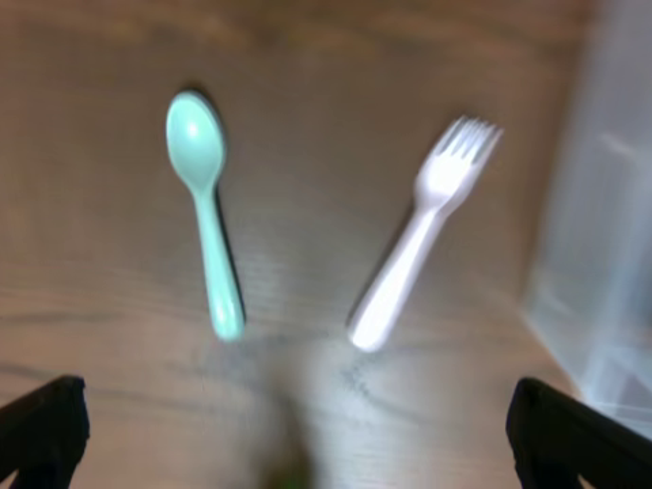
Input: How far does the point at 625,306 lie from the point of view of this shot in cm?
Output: 30.7 centimetres
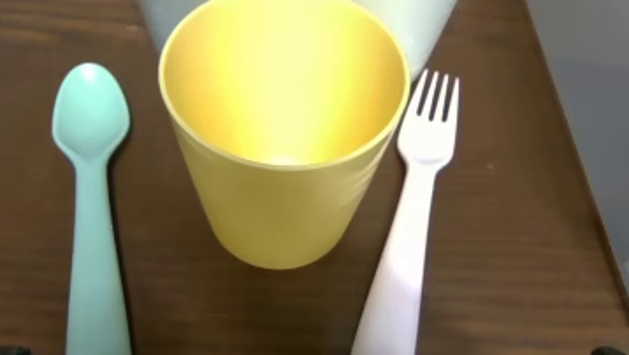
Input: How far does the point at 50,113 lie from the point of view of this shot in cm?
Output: 25.9 centimetres
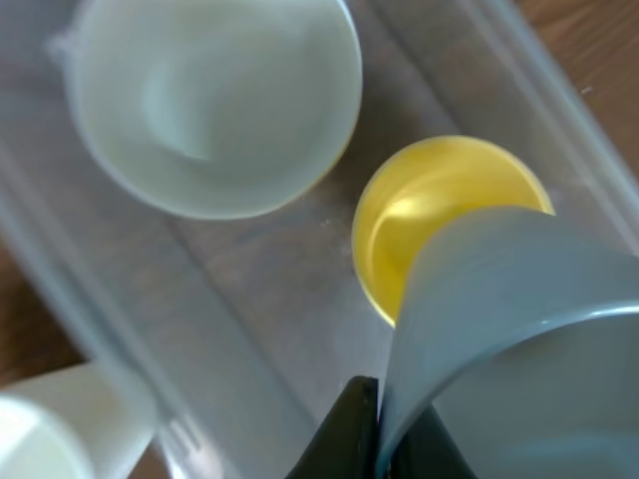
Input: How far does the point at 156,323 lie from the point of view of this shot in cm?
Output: 27.4 centimetres
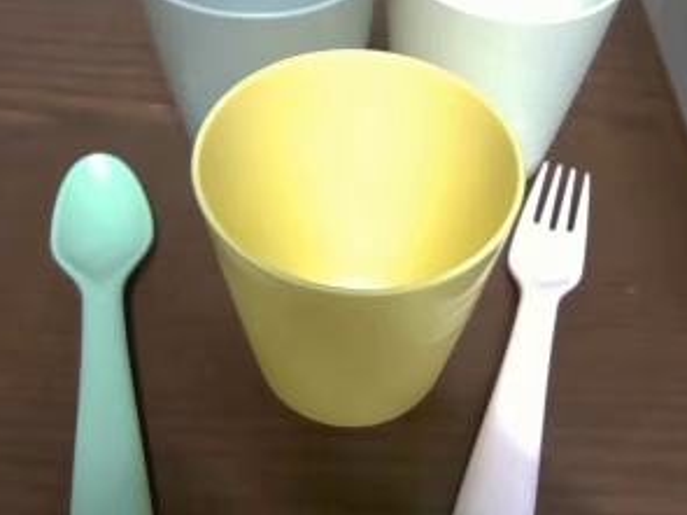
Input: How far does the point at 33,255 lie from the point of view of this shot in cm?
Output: 25.9 centimetres
